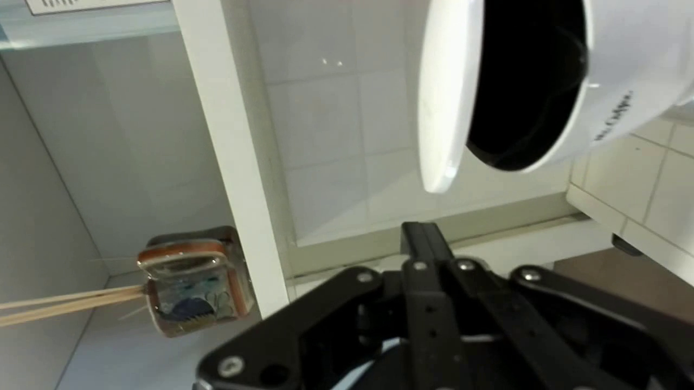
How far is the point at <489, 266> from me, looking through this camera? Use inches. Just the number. 26.0
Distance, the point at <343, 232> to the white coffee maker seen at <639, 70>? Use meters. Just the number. 0.441
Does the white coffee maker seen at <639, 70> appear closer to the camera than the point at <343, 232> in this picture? yes
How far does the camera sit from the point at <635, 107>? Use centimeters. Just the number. 19.8
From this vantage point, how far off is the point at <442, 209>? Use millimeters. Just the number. 614
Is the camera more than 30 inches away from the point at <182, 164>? no
